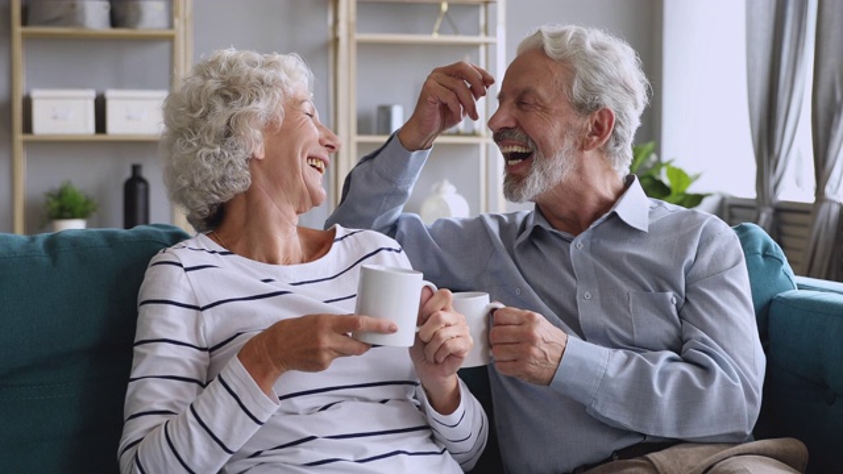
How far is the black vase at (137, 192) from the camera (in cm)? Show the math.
Edges: (136, 163), (136, 226)
Physical span ≈ 30.1 cm
Span in pixels = 226 − 163 = 63 px
Focal length ≈ 1030 px
Distance = focal length × physical span ÷ span in pixels = 1030 × 30.1 ÷ 63 = 492.1 cm
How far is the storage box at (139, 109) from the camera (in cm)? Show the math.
Edges: (104, 112), (162, 112)
Physical span ≈ 27.6 cm
Span in pixels = 162 − 104 = 58 px
Distance = focal length × physical span ÷ span in pixels = 1030 × 27.6 ÷ 58 = 490.1 cm
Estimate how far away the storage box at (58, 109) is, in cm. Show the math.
Edges: (30, 111), (94, 111)
Physical span ≈ 30.4 cm
Span in pixels = 94 − 30 = 64 px
Distance = focal length × physical span ÷ span in pixels = 1030 × 30.4 ÷ 64 = 489.2 cm
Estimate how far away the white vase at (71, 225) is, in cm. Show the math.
Edges: (50, 225), (87, 223)
Physical span ≈ 17.5 cm
Span in pixels = √((87 − 50)² + (225 − 223)²) = 37 px
Distance = focal length × physical span ÷ span in pixels = 1030 × 17.5 ÷ 37 = 487.2 cm
